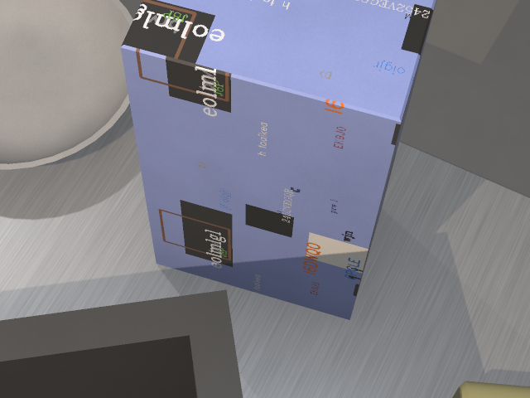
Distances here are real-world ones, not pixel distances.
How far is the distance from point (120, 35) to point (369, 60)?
216mm

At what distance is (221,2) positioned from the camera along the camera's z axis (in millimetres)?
331

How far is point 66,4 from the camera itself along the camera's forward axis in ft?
1.706

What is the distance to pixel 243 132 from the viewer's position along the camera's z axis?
1.128ft

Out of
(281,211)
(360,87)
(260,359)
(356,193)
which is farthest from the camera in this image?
(260,359)

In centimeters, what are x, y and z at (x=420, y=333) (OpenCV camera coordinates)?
(6.9, 6.0, 45.2)

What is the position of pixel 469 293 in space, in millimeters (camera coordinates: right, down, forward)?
(92, 43, 461)

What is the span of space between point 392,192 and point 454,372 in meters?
0.091

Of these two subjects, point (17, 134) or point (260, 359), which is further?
point (17, 134)

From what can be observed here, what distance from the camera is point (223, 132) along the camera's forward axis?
34.8cm

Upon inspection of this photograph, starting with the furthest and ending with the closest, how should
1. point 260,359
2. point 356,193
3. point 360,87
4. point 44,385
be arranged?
point 260,359 → point 356,193 → point 360,87 → point 44,385

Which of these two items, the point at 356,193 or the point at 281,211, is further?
the point at 281,211

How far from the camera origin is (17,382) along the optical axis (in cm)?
27.9

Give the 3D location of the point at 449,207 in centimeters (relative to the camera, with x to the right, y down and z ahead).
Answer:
(8.7, 0.4, 48.2)

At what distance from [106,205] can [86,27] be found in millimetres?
99

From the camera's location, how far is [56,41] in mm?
518

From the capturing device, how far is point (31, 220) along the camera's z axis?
1.555ft

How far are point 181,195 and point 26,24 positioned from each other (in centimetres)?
17.6

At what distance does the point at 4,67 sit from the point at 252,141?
21.1cm

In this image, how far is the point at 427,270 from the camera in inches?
18.36

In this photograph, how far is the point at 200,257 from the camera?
0.443 metres

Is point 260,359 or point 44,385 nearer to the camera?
point 44,385

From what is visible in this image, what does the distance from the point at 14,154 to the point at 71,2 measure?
3.55 inches
